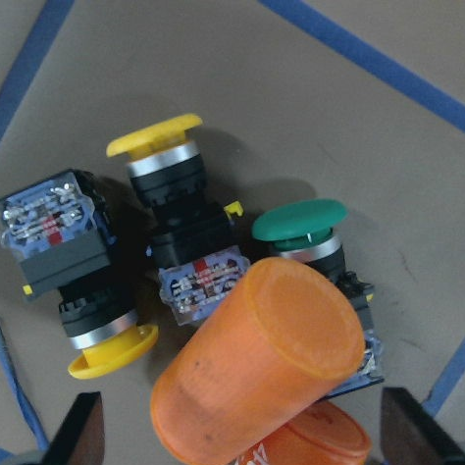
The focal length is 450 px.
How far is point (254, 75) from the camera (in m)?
0.195
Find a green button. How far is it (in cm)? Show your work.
Location: (301, 225)
Opposite edges: (253, 235), (345, 214)
Size in the image = √((345 − 253)² + (235 − 214)²) = 94 px
Physical size ≈ 3.6 cm
Distance from the camera = focal length × physical size ÷ size in the image = 450 × 3.6 ÷ 94 = 17.2 cm
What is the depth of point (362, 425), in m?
0.220
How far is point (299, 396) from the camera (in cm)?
13.8
